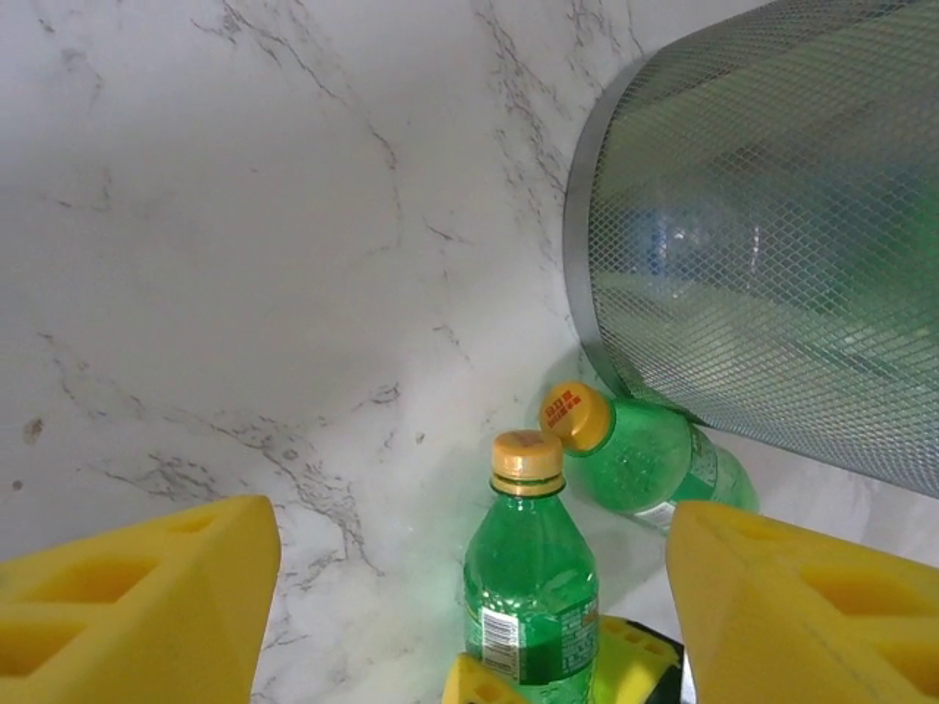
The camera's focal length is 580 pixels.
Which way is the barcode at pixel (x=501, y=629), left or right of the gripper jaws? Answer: Should be right.
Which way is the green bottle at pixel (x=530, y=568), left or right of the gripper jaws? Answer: Should be right.
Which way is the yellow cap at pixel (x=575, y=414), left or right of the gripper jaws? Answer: Should be right.
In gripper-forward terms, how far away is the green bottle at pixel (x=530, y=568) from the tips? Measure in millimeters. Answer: It's 94 mm.
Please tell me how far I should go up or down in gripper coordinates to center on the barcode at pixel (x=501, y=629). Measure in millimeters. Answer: The gripper's vertical error to the barcode at pixel (x=501, y=629), expressed in its own frame, is 142 mm down.
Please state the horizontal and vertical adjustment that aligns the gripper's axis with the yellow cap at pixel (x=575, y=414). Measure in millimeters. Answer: The gripper should go 44 mm to the right and 76 mm down.
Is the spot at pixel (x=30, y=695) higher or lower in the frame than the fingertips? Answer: The spot at pixel (x=30, y=695) is lower in the frame.
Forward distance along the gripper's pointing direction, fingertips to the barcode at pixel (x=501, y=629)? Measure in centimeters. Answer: Looks like 7.9 cm.
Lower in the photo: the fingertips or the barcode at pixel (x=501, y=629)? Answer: In the photo, the barcode at pixel (x=501, y=629) appears lower than the fingertips.
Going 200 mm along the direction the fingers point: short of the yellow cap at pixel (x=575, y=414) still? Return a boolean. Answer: False
